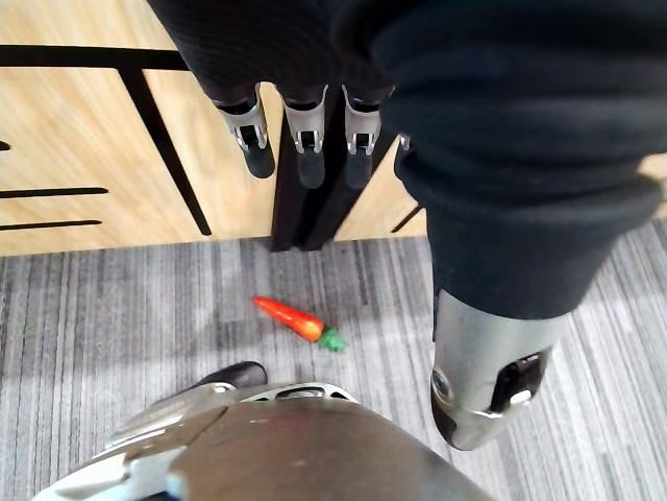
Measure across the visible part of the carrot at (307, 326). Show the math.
Physical size ≈ 21.0 cm
Endpoints: (253, 299), (345, 345)
Size in the image = √((345 − 253)² + (345 − 299)²) = 103 px
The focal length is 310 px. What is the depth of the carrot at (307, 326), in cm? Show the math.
Distance from the camera = focal length × physical size / size in the image = 310 × 21.0 / 103 = 63.2 cm
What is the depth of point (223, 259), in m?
0.654
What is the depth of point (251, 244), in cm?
67.7
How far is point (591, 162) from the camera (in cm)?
5.4
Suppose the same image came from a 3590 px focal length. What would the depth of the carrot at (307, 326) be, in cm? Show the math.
Distance from the camera = focal length × physical size / size in the image = 3590 × 21.0 / 103 = 731.9 cm
